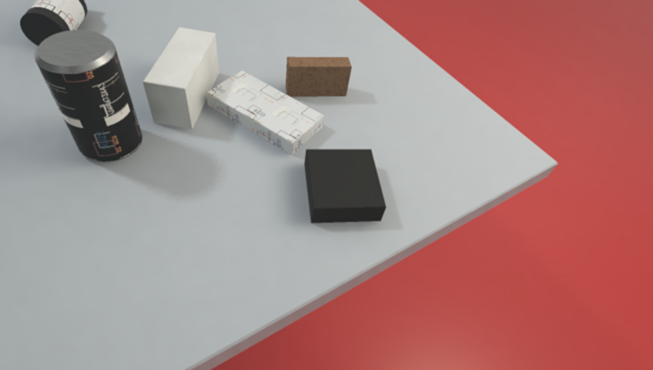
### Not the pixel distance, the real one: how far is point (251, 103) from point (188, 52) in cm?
9

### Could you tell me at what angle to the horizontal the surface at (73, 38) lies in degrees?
0

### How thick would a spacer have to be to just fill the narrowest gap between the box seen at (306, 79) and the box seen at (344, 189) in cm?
12

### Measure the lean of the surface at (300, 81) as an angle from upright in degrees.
0

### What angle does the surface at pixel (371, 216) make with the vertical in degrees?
0

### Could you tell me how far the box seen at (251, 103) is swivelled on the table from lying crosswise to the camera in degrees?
34

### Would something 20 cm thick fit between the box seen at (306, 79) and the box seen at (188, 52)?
Nope.

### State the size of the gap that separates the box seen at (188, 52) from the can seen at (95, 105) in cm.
2

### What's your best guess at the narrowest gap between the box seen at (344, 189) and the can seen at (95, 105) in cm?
19

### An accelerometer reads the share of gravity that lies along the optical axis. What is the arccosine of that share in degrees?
40

